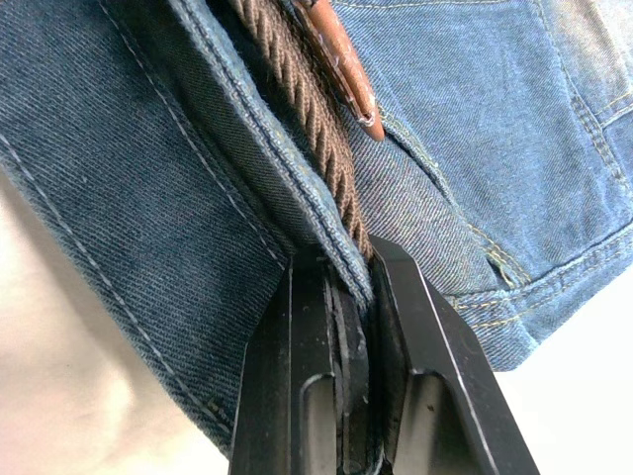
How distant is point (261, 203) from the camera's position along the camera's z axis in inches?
3.65

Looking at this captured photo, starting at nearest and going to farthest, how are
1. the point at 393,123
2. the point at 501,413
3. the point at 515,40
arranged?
the point at 501,413 → the point at 393,123 → the point at 515,40

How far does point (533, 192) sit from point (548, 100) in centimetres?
5.1

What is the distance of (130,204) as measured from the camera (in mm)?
89

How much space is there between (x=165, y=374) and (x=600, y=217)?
176mm

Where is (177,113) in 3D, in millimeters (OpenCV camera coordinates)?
(-35, -30, 97)

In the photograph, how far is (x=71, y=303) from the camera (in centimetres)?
10.1

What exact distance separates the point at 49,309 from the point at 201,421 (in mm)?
51

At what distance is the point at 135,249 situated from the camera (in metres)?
0.087

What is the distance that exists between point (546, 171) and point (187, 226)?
14.1cm

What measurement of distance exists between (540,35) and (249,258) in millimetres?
172

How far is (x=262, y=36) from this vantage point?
0.259 ft

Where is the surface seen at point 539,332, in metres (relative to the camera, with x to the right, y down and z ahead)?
(0.078, 0.035, 0.135)

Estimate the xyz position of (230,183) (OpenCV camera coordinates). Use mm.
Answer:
(-21, -12, 96)

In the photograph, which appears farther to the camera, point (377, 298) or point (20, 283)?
point (20, 283)

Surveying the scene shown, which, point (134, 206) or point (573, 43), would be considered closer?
point (134, 206)

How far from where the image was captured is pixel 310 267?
0.237ft

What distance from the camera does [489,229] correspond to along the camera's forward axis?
0.435 ft

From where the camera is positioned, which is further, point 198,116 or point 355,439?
point 198,116

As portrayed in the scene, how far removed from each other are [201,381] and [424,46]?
0.429ft

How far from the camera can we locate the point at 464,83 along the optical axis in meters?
0.146

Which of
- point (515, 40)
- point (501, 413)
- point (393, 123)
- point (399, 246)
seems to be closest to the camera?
point (501, 413)

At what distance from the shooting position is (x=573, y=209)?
15.7 centimetres
